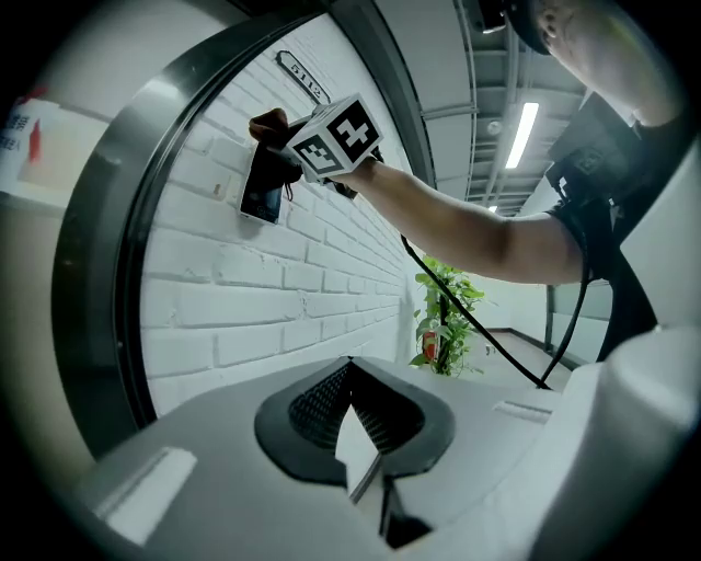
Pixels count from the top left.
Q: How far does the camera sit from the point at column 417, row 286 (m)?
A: 1.871 m.
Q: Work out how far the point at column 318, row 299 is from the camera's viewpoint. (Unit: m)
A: 0.408 m.
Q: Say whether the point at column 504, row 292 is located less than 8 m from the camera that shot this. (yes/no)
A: Yes.
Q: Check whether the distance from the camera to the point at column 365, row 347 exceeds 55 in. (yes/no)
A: No.
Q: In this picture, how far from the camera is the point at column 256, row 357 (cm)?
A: 25.5 cm.
